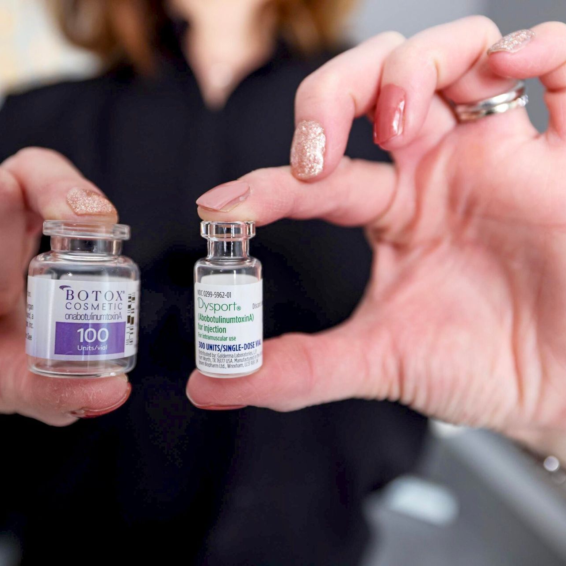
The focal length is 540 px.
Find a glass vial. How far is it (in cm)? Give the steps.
Pixel: (82, 303)
Edges: (78, 376), (86, 223)
Apparent size = √((86 - 78)² + (376 - 223)²) = 153 px
Physical size ≈ 3.3 cm
Distance from the camera = focal length × physical size / apparent size = 540 × 3.3 / 153 = 11.6 cm
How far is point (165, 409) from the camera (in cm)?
20.0
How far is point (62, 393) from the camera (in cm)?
12.0
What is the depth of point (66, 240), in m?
0.12
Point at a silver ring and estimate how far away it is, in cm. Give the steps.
Pixel: (493, 104)
Edges: (456, 115), (525, 93)
Apparent size = √((525 - 456)² + (115 - 93)²) = 72 px
Physical size ≈ 1.9 cm
Distance from the camera = focal length × physical size / apparent size = 540 × 1.9 / 72 = 14.2 cm
